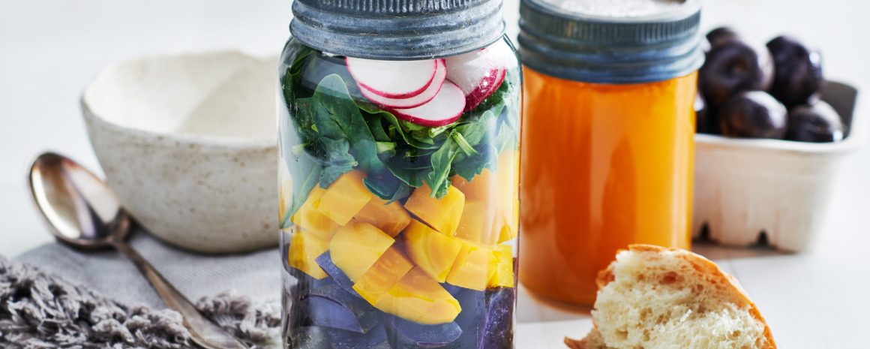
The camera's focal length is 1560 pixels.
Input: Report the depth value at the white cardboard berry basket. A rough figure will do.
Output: Roughly 33 inches from the viewpoint.
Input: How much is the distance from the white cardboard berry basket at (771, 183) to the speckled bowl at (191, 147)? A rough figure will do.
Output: Roughly 12 inches.
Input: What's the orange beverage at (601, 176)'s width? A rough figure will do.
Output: About 4 inches.
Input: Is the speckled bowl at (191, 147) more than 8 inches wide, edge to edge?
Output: nope
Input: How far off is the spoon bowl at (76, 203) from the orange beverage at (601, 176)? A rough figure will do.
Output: 12 inches or so.
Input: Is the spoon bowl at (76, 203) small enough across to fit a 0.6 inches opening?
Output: nope
